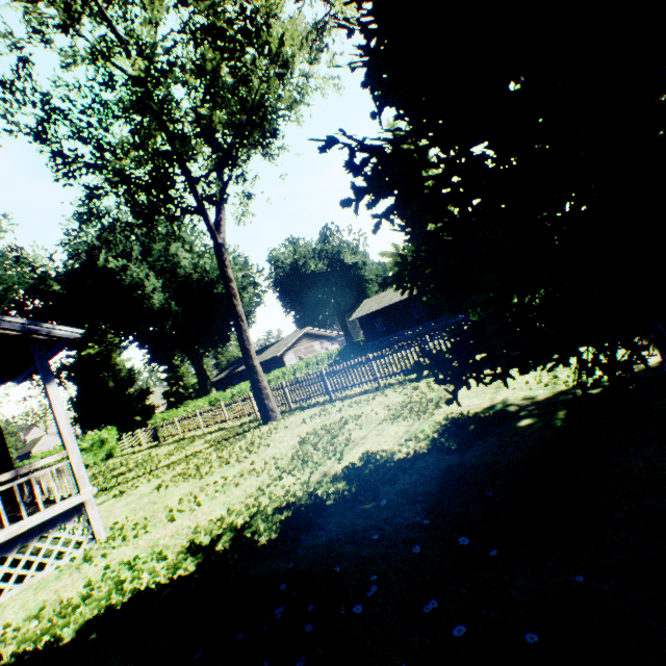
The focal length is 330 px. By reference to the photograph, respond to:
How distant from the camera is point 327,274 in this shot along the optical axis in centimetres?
5641

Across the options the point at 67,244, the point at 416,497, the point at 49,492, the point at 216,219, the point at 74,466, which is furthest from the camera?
the point at 67,244

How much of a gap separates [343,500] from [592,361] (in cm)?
371

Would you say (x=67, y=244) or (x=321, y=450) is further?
(x=67, y=244)

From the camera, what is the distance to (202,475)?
9.48 m

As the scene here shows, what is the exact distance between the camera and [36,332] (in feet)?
22.6

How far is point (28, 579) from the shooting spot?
20.1 ft

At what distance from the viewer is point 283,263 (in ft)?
194

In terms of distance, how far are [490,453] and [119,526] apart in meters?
8.26

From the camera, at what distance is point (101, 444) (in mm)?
25641

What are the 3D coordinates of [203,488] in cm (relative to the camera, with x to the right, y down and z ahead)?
(-312, 375, 803)

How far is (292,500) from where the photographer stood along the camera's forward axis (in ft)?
18.4

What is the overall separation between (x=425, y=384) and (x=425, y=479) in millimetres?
6414

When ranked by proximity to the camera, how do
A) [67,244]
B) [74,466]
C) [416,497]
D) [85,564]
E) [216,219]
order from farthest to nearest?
[67,244] > [216,219] > [74,466] > [85,564] > [416,497]

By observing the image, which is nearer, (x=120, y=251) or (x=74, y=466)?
(x=74, y=466)

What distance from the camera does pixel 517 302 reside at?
9.53 ft

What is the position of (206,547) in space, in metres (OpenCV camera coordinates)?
(-1.89, 3.20, 4.96)

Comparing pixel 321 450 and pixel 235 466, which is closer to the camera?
pixel 321 450

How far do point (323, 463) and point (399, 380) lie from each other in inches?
281

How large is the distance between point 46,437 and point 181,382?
125ft

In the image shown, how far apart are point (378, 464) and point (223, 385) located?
50393 millimetres

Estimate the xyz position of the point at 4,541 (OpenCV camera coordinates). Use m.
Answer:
(-5.96, 3.79, 6.04)

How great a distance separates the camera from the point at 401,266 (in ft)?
19.5
